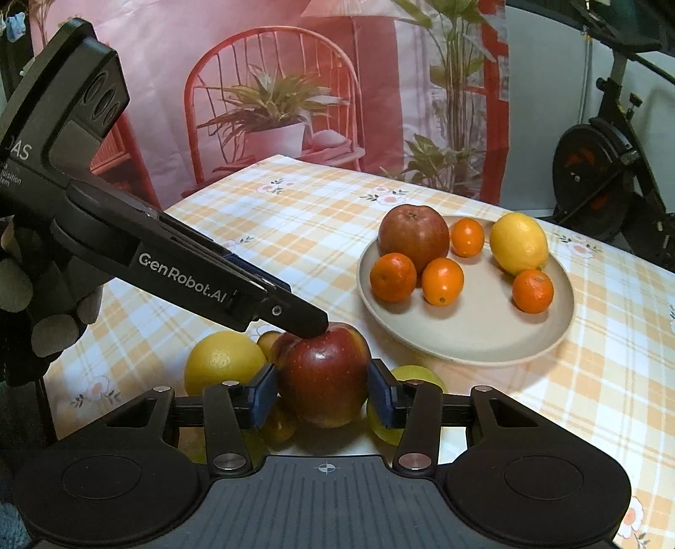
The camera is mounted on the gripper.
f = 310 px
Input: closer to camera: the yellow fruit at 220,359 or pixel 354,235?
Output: The yellow fruit at 220,359 is in front.
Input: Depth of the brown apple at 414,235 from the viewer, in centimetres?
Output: I'd say 25.1 cm.
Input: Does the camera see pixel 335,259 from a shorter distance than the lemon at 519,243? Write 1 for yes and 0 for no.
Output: 0
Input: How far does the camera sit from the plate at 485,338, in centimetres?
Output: Around 21.9 cm.
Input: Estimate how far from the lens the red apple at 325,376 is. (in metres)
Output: The red apple at 325,376 sits about 0.132 m away.
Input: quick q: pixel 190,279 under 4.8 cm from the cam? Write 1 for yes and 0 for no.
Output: 0
